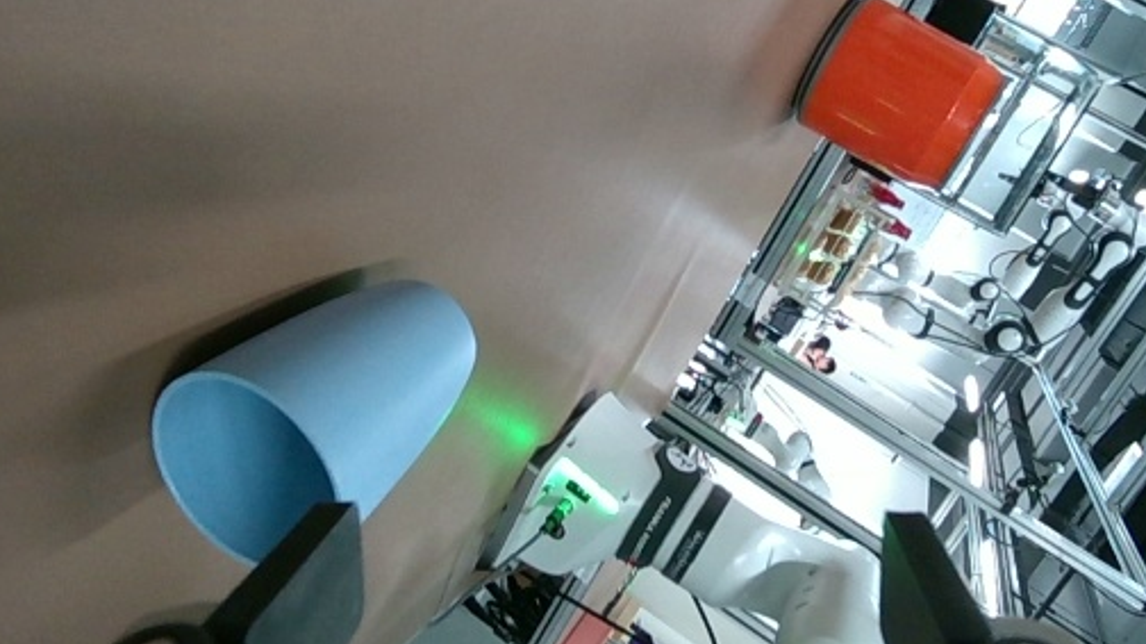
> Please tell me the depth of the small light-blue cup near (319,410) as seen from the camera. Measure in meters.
The range from the camera to the small light-blue cup near (319,410) is 0.282 m.
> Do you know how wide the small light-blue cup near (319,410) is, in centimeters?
From the image, the width of the small light-blue cup near (319,410) is estimated at 7.1 cm.
